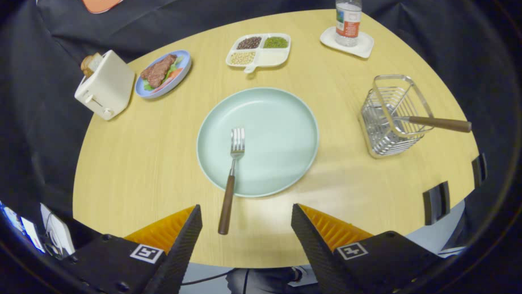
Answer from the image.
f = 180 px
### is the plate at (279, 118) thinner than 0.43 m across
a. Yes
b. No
a

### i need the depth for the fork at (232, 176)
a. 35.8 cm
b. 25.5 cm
b

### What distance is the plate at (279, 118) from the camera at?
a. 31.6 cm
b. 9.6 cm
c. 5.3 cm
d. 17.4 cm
a

